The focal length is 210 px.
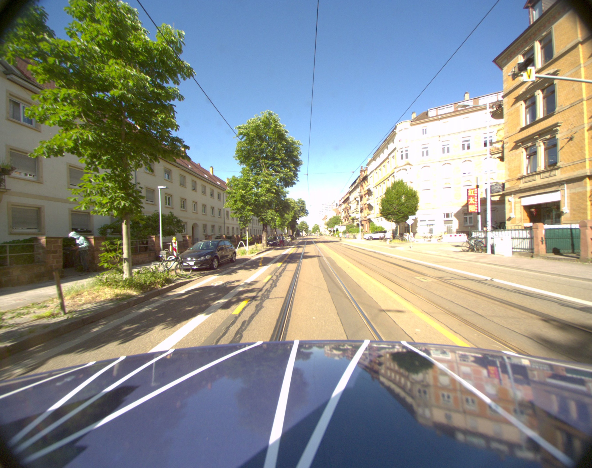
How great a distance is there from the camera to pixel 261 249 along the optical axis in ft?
73.5

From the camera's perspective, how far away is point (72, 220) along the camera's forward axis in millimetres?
13853

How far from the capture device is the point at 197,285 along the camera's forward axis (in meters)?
7.61

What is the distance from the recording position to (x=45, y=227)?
12.2 m

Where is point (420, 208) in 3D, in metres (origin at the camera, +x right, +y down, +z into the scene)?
(20.56, -4.59, 34.61)

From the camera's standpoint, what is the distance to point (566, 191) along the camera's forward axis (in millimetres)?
13143

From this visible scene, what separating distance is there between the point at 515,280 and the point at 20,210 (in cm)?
2284

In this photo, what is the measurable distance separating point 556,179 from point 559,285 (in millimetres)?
12884

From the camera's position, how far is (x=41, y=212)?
1210 centimetres

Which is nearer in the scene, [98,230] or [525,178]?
[98,230]

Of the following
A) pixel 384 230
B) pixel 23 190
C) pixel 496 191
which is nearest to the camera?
pixel 23 190

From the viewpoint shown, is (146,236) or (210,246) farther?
(146,236)

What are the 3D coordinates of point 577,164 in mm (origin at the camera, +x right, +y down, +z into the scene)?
(16956, -4343, 12570)

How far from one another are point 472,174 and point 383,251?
84.0 ft

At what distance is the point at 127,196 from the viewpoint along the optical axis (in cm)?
646

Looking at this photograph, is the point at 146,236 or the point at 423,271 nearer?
the point at 423,271

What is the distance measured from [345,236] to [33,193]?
55141 mm

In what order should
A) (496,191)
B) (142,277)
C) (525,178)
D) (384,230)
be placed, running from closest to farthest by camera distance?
1. (142,277)
2. (525,178)
3. (496,191)
4. (384,230)

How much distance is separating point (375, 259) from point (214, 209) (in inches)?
1154

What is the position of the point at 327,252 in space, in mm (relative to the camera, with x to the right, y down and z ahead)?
(2575, 1420, 17781)

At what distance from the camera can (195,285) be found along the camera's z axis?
24.9ft

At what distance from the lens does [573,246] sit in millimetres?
9444

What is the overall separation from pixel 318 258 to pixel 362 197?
173 ft
